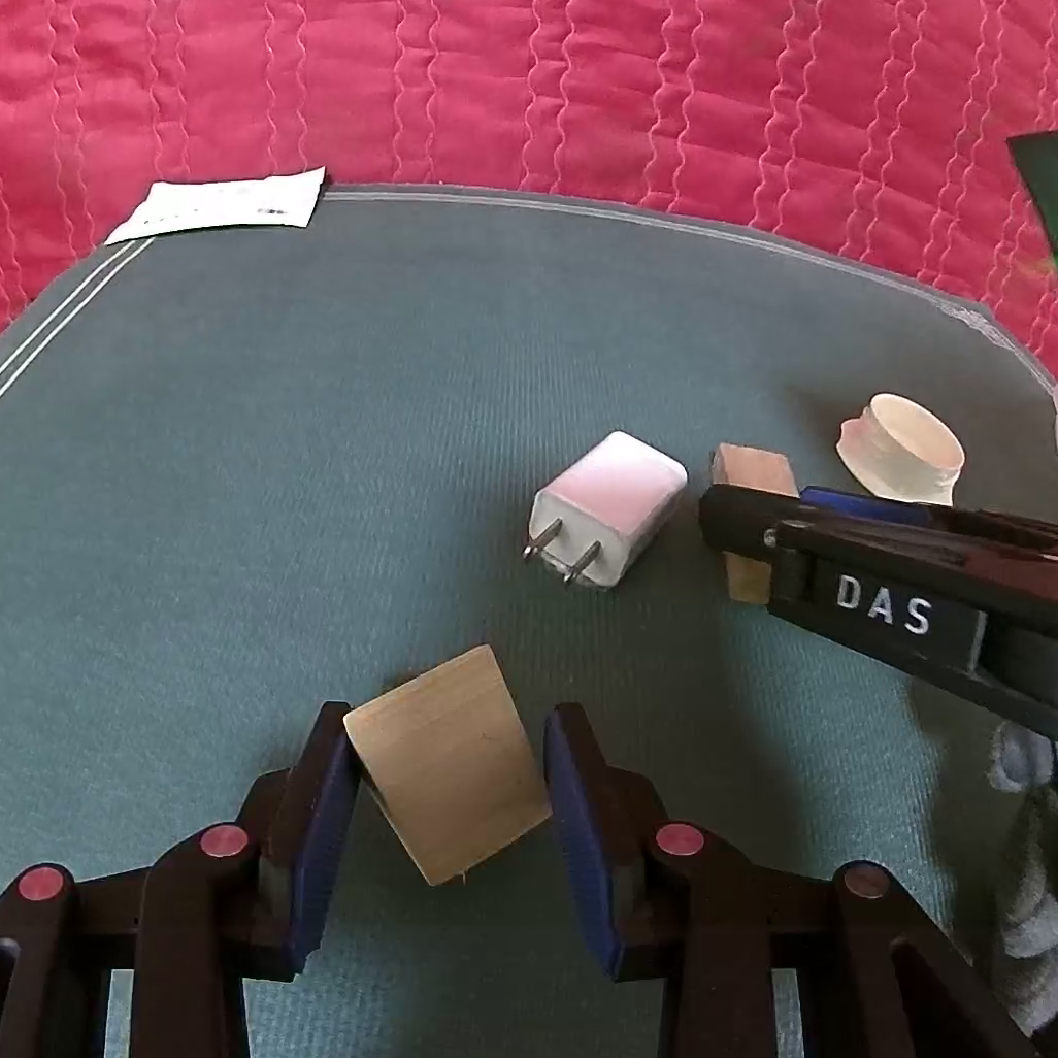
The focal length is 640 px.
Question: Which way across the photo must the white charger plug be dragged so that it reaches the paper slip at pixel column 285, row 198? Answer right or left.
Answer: left

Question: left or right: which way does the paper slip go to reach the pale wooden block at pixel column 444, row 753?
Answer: right

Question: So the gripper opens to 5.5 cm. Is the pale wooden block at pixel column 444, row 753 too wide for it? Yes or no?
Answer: no

